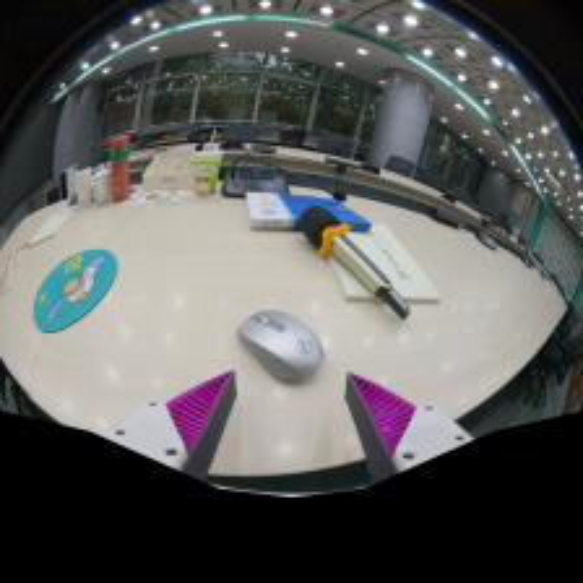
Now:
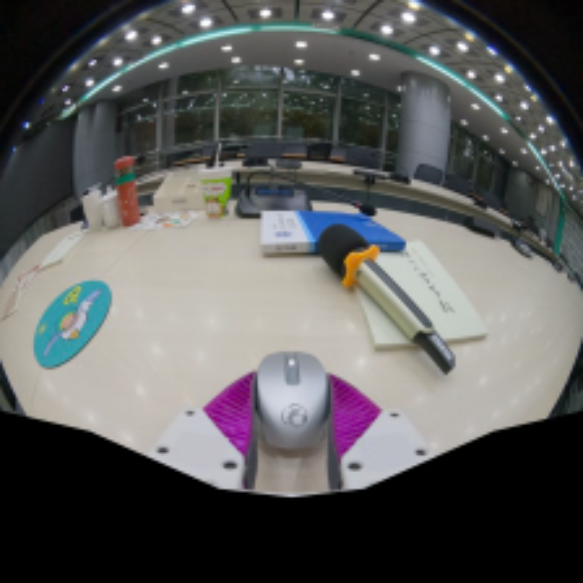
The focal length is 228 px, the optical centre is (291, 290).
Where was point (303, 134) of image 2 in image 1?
[277, 118]
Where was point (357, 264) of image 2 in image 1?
[332, 237]
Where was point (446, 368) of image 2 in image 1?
[402, 315]
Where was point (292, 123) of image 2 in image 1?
[267, 107]
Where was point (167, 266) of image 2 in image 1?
[167, 236]
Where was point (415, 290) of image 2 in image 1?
[377, 261]
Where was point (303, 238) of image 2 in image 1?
[285, 216]
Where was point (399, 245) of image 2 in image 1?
[365, 227]
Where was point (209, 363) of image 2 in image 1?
[219, 307]
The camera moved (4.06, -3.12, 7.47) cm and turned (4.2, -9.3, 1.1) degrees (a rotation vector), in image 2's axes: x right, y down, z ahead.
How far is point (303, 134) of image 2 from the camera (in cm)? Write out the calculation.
Same point in image 1: (277, 118)
Lens distortion: too large to triangulate
Depth by eye ≈ 422.7 cm
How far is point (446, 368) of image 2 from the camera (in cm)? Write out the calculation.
Same point in image 1: (402, 315)
Lens distortion: too large to triangulate
Depth by eye ≈ 19.1 cm
